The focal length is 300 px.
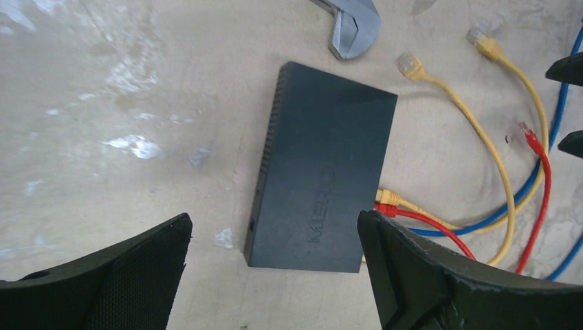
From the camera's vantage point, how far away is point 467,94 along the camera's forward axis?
30.8cm

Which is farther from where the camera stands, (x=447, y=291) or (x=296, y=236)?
(x=296, y=236)

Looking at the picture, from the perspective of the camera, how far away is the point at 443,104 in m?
0.30

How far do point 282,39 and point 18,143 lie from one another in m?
0.20

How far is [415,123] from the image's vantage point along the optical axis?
11.44 inches

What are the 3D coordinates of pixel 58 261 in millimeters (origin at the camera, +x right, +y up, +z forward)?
(-167, -66, 205)

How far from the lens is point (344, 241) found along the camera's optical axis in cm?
25.0

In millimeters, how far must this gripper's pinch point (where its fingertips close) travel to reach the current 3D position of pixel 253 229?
87

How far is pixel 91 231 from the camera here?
21.0cm

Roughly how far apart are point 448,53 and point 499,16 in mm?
79

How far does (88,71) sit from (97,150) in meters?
0.05

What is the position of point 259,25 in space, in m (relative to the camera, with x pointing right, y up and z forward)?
(-0.029, 0.111, 0.231)

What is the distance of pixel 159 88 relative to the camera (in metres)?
0.21

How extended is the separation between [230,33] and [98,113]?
4.36 inches

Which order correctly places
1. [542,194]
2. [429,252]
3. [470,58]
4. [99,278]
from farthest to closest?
[542,194], [470,58], [429,252], [99,278]

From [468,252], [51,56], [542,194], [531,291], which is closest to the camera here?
[531,291]

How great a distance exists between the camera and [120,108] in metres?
0.21

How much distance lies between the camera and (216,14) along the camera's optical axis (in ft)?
0.72

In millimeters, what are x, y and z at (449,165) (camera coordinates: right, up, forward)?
(162, 2, 311)

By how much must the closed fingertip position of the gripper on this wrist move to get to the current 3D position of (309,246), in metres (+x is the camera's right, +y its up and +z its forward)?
(0.018, -0.040, 0.092)

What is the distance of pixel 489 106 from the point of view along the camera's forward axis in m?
0.32

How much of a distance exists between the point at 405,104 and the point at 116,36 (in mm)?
245

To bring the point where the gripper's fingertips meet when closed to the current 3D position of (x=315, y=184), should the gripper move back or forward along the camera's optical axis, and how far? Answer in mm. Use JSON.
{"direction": "forward", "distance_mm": 87}

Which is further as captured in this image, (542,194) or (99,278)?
(542,194)

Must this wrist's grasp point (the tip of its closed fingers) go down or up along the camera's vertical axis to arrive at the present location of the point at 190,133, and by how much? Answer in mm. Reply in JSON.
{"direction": "up", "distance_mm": 50}

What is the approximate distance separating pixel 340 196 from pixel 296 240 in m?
0.05
